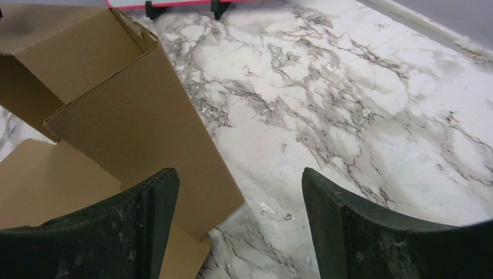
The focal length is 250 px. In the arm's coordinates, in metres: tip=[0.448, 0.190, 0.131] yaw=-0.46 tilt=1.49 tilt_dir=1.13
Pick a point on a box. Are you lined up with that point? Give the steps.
Box: pixel (86, 104)
Spot straight below the gripper: (266, 229)
Offset right in the image ≈ -0.057 m
Offset up in the image ≈ 0.009 m
Image right, in the arm's axes = (cos(yaw), sin(yaw)) = (cos(-0.46), sin(-0.46)) = (0.896, -0.444)
Image up, in the arm's axes = (-sin(yaw), cos(yaw)) = (0.444, 0.896)
Move = offset right × image right + offset up × image up = -0.057 × (0.896, -0.444) + 0.009 × (0.444, 0.896) = (-0.047, 0.033) m
New position = tip + move = (0.448, 0.190) + (-0.047, 0.033) = (0.401, 0.223) m
Length of the move = √((-0.047)² + 0.033²) = 0.057 m
Lined up (within 0.02 m)? 0.057 ≥ 0.02, so no
